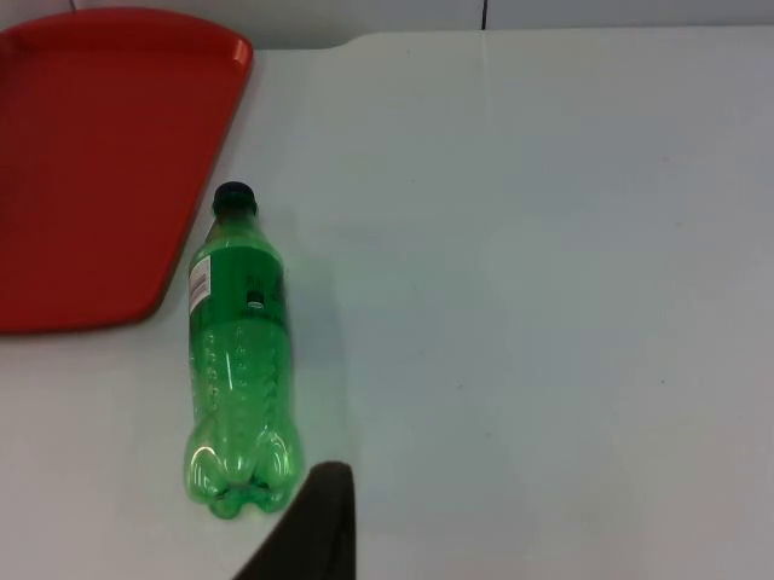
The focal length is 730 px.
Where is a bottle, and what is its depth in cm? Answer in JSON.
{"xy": [243, 452], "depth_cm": 38.1}
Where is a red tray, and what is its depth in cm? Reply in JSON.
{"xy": [119, 97], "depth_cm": 65.5}
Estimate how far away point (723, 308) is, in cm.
49.0
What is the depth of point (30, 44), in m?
0.71
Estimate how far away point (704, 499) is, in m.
0.40
